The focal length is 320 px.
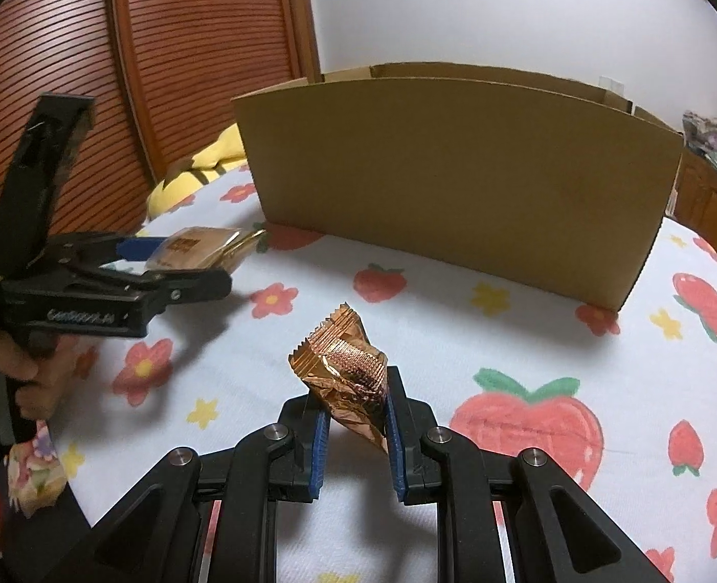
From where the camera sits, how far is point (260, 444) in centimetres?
7.0

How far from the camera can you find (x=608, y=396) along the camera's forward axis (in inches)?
4.66

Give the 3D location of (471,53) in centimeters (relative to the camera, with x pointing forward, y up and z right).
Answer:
(139.0, 141.4, 67.6)

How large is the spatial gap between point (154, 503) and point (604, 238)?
21.3cm

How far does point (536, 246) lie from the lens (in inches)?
6.38

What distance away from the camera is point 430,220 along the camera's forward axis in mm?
192

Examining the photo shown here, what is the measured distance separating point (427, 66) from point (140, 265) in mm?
388

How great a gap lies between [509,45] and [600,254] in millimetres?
1934

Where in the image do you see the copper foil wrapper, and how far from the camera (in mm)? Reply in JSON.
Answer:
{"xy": [349, 377], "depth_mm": 93}

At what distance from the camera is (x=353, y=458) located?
0.122 meters

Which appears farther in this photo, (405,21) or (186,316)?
(405,21)

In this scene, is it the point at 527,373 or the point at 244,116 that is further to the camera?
the point at 244,116

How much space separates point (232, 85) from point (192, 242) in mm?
952

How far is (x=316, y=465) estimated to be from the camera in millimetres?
70

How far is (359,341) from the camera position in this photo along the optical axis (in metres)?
0.101

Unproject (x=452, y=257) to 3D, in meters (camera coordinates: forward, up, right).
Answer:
(0.204, 0.023, 0.063)

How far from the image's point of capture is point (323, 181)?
21.5 centimetres

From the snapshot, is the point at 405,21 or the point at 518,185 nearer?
the point at 518,185
